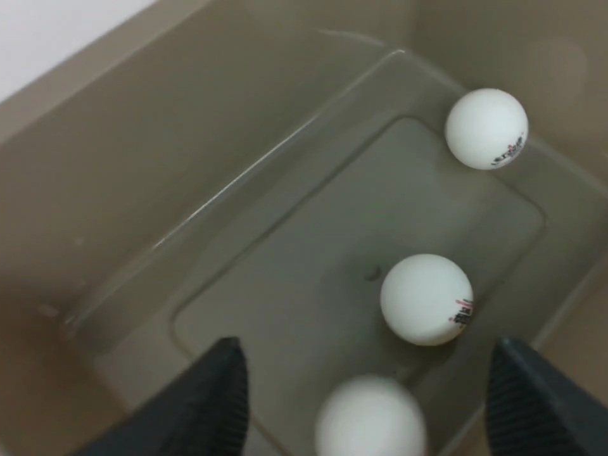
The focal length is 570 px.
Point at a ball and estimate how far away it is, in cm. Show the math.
Location: (486, 124)
Endpoints: (445, 129), (527, 129)
Apparent size = 527 - 445 = 82 px
Real size ≈ 4.2 cm
Depth = focal length · real size / apparent size = 570 · 4.2 / 82 = 29.2 cm
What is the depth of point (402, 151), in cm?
32.4
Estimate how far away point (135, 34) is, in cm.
22.1
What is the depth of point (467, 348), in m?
0.27
